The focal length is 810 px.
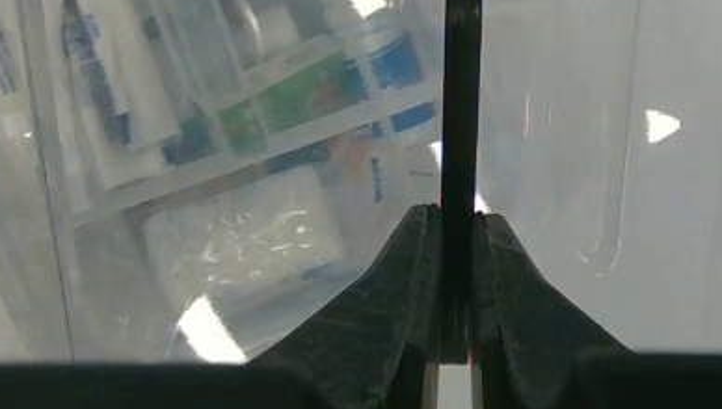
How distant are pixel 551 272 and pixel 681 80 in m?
0.119

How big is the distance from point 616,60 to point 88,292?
261 mm

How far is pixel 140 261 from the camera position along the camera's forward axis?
0.260 metres

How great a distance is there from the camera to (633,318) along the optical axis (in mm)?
425

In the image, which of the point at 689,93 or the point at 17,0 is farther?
the point at 689,93

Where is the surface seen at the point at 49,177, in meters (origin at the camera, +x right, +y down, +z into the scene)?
(-0.091, -0.009, 0.252)

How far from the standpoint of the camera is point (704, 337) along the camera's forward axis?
1.423 ft

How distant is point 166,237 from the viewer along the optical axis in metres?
0.258

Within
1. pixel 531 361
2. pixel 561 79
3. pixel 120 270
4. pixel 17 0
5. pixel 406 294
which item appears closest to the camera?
pixel 531 361

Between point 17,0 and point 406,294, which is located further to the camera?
point 17,0

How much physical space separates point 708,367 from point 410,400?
0.193 ft

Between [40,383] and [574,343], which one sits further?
[574,343]

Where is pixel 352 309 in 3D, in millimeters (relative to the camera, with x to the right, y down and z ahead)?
(-1, 12, 97)

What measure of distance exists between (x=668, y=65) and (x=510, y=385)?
14.15 inches

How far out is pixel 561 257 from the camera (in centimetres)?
41.0

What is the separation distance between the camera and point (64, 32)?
24.0 centimetres

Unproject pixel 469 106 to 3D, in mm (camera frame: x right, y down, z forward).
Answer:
(19, -16, 134)

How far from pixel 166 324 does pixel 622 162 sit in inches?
9.49

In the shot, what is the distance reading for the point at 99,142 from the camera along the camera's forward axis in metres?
0.248

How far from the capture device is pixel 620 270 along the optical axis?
416 millimetres

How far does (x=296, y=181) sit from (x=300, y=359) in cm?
18.2

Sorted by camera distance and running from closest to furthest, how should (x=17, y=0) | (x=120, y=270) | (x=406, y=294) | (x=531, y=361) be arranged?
(x=531, y=361) → (x=406, y=294) → (x=17, y=0) → (x=120, y=270)

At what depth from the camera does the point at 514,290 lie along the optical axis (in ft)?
0.334
